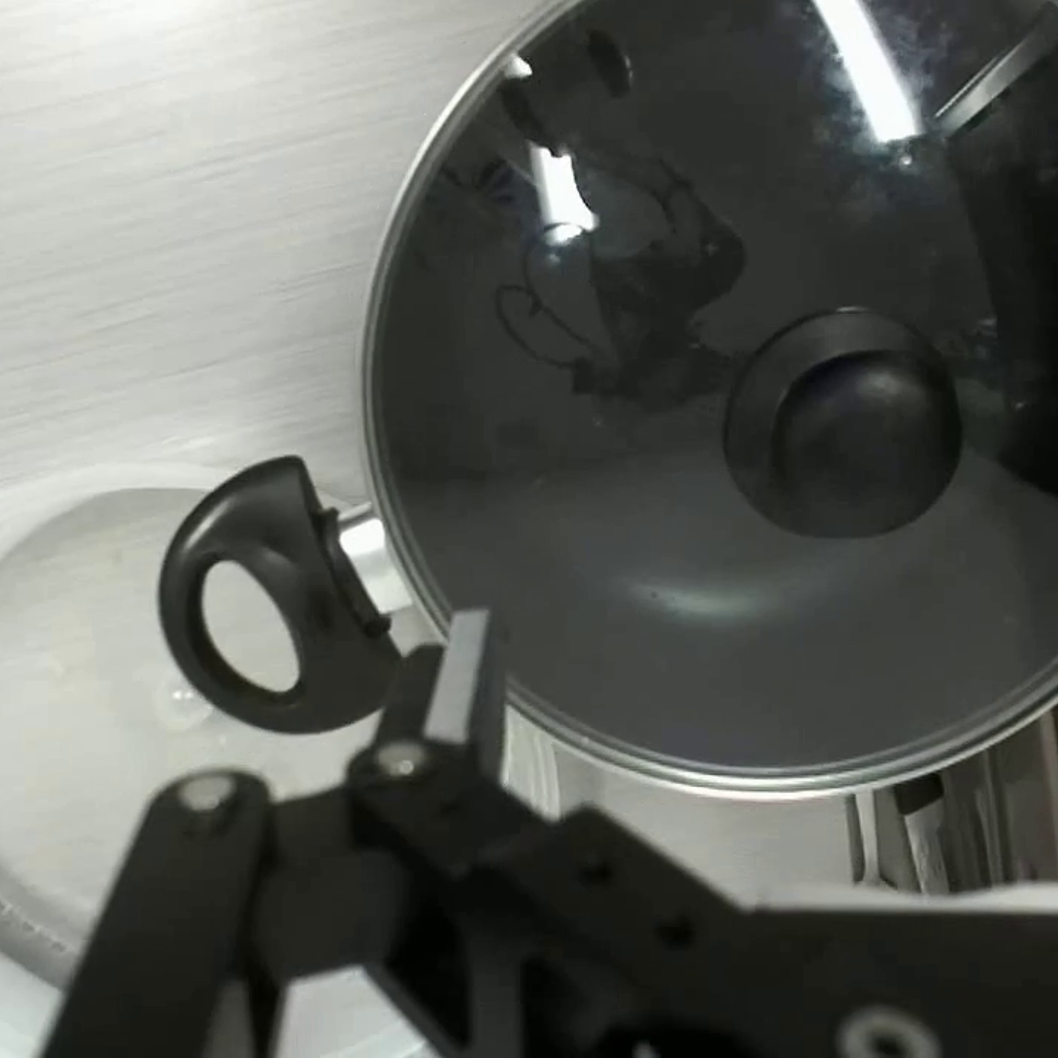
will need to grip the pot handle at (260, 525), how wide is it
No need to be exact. To fit around the pot handle at (260, 525), the fingers should spread 0.05 meters.
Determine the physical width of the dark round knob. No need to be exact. In reality, the dark round knob is 0.06 meters wide.
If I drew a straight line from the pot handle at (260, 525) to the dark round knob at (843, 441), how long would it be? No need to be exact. The distance from the pot handle at (260, 525) to the dark round knob at (843, 441) is 0.16 meters.
